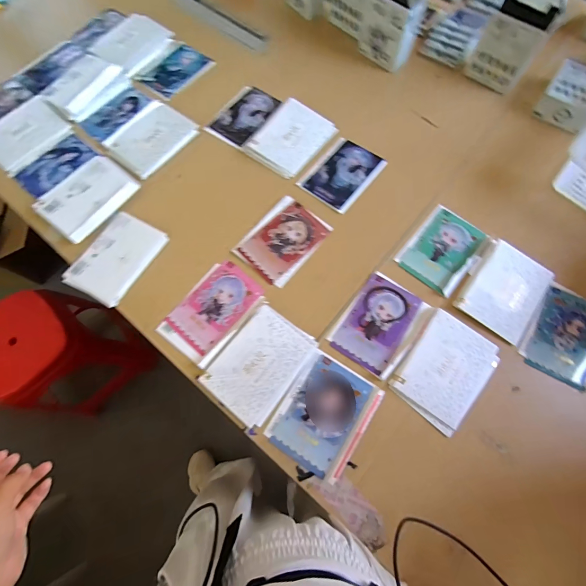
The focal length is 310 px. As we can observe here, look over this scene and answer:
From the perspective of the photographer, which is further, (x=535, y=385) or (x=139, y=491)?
(x=139, y=491)

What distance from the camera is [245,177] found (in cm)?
72.3

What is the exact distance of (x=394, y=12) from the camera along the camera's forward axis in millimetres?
728

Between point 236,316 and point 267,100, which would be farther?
point 267,100

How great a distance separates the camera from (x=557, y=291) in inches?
24.61

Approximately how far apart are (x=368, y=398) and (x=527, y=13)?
87.2 cm

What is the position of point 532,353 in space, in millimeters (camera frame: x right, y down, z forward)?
(445, 113, 584)

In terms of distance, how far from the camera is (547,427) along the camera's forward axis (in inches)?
22.52

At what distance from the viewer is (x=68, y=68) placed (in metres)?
0.85

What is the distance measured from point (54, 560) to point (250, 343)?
1142mm

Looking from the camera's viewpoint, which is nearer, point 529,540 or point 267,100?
point 529,540

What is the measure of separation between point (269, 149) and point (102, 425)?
1206 mm

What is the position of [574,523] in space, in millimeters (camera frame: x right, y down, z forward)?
(473, 386, 528)

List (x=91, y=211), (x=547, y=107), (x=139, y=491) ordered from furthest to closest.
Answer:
1. (x=139, y=491)
2. (x=547, y=107)
3. (x=91, y=211)

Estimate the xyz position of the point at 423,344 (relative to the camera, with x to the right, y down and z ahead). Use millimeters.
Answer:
(238, 94, 573)

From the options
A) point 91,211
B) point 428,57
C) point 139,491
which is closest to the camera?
point 91,211

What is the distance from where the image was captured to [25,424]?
1.06 m

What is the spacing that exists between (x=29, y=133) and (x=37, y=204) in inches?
9.59

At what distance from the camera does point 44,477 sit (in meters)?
0.35

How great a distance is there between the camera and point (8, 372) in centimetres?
89.5

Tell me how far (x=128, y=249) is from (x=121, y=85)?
488mm

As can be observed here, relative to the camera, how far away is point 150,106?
0.79 m

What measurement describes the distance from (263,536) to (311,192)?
621 millimetres
